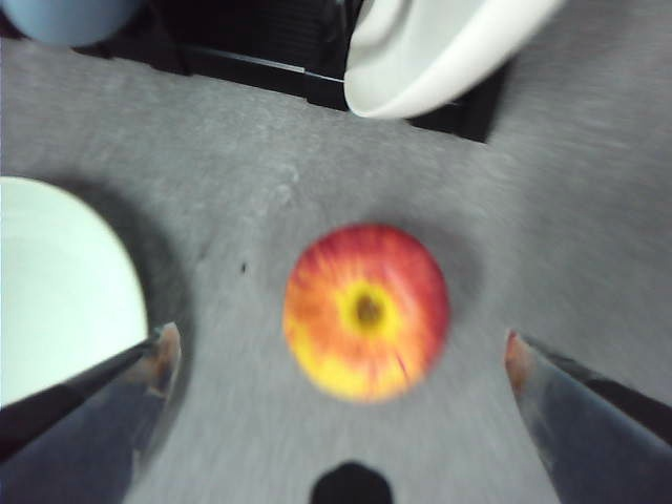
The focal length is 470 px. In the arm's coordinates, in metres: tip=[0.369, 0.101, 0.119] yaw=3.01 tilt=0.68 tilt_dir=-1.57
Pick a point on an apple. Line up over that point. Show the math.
Apple: at (366, 312)
Where the gripper would land: (354, 355)
Gap right in the image ≈ 0.005 m
Gap up in the image ≈ 0.016 m
Image right, in the arm's axes = (cos(yaw), sin(yaw)) = (cos(3.01), sin(3.01)) = (-0.991, 0.131)
Image up, in the arm's axes = (-sin(yaw), cos(yaw)) = (-0.131, -0.991)
Move = gap right × image right + gap up × image up = 0.005 × (-0.991, 0.131) + 0.016 × (-0.131, -0.991) = (-0.007, -0.015) m
New position = tip + move = (0.369, 0.101) + (-0.007, -0.015) = (0.362, 0.086) m
Distance to move = √((-0.007)² + (-0.015)²) = 0.017 m
Lined up to begin with (within 0.02 m)? 0.017 < 0.02, so yes
